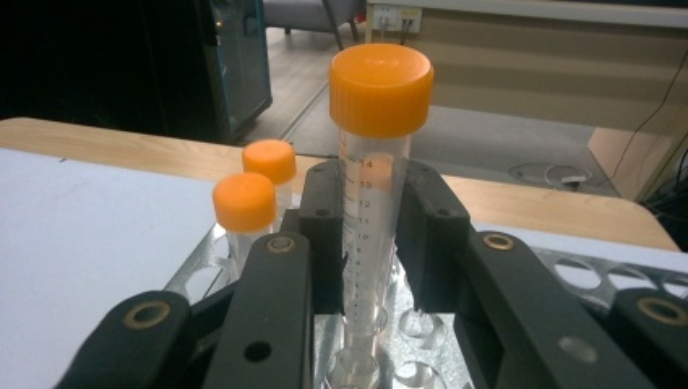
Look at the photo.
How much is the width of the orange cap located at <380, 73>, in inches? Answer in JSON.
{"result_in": 0.7}

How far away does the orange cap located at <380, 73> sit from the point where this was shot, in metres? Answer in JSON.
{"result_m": 0.060}

